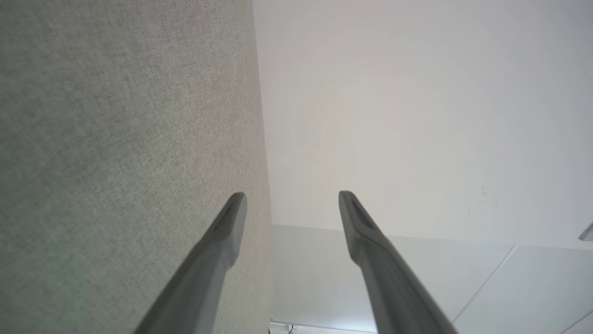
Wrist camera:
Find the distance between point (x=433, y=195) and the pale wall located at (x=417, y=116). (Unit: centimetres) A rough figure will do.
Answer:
24
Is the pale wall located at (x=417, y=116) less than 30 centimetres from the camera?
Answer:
No
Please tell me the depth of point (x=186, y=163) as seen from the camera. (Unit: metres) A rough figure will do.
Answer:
0.18
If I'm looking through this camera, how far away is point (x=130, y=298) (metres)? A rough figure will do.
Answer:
0.14
